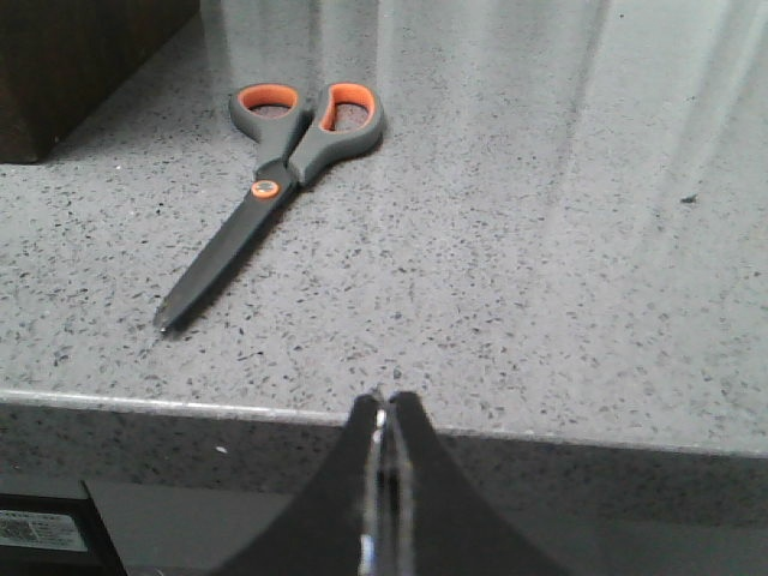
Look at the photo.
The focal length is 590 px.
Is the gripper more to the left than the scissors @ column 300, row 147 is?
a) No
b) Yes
a) No
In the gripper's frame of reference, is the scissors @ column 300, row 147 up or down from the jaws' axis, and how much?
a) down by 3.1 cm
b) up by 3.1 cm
b) up by 3.1 cm
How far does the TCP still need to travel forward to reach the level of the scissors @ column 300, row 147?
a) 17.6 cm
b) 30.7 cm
a) 17.6 cm
